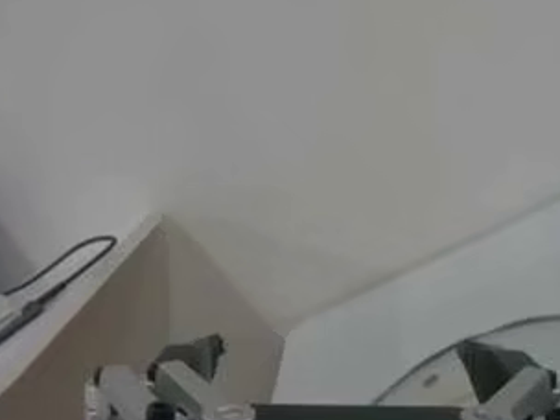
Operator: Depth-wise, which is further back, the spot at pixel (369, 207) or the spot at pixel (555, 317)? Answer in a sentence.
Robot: The spot at pixel (369, 207) is the farther one.
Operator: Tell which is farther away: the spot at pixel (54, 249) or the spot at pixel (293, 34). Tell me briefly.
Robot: the spot at pixel (54, 249)
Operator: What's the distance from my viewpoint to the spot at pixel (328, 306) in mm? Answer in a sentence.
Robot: The spot at pixel (328, 306) sits about 724 mm away.
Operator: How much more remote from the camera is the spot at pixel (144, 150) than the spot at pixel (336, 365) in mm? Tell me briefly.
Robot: 98 mm, approximately.
